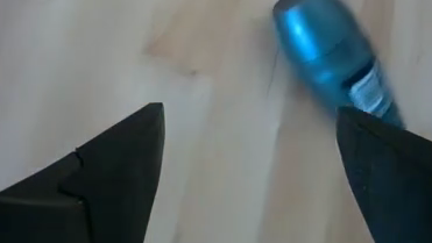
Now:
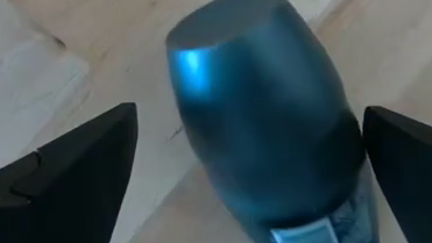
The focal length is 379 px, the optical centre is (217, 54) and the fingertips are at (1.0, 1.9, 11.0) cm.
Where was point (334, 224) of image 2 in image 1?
[376, 75]
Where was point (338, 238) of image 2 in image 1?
[376, 84]
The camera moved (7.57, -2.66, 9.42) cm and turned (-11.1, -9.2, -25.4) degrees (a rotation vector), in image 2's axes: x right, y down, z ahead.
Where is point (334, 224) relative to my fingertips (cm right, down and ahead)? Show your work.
Same point in image 1: (376, 75)
Lens distortion: small
Corrected for the turn = (376, 75) rotated by (11.1, 9.2, 25.4) degrees = (439, 88)
Shift in y = 88 - 224 = -136 px
Pixels from centre = 88 - 54 = 34 px
Depth = (focal length * move down - pixels from centre * move ahead) / shift = (379 * (-2.66) - 34 * 9.42) / (-136) = (-1008.14 - 320.28) / (-136) = -1328.42 / (-136) = 9.8 cm
Right of the camera = (x - centre x) * depth / focal length = (334 - 217) * 9.8 / 379 = 3.0 cm
Down from the camera = (y - centre y) * depth / focal length = (224 - 54) * 9.8 / 379 = 4.4 cm
Offset = (right, down, depth) - fingertips = (3.0, 4.4, 9.8) - (1.0, 1.9, 11.0) = (2.0, 2.5, -1.2) cm
Would closing now pinch that exact spot? no
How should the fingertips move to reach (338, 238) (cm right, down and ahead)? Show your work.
Same point in image 1: (376, 84)
Lens distortion: small
Corrected for the turn = (376, 84) rotated by (11.1, 9.2, 25.4) degrees = (434, 96)
Shift in y = 96 - 238 = -142 px
Pixels from centre = 96 - 54 = 42 px
Depth = (focal length * move down - pixels from centre * move ahead) / shift = (379 * (-2.66) - 42 * 9.42) / (-142) = (-1008.14 - 395.64) / (-142) = -1403.78 / (-142) = 9.9 cm
Right of the camera = (x - centre x) * depth / focal length = (338 - 217) * 9.9 / 379 = 3.2 cm
Down from the camera = (y - centre y) * depth / focal length = (238 - 54) * 9.9 / 379 = 4.8 cm
Offset = (right, down, depth) - fingertips = (3.2, 4.8, 9.9) - (1.0, 1.9, 11.0) = (2.2, 2.9, -1.1) cm
Would closing now pinch that exact spot? no
